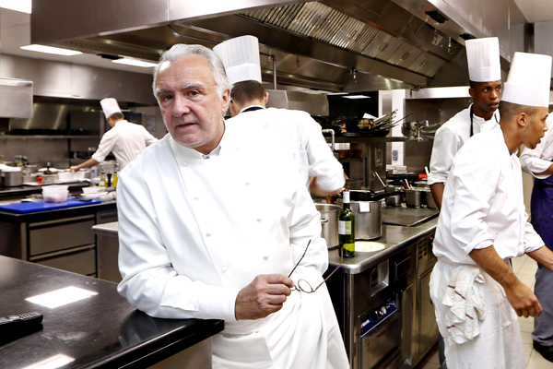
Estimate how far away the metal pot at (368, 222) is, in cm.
276.4
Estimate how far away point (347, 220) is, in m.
2.424
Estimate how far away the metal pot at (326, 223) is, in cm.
257.9
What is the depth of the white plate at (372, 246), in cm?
264.8
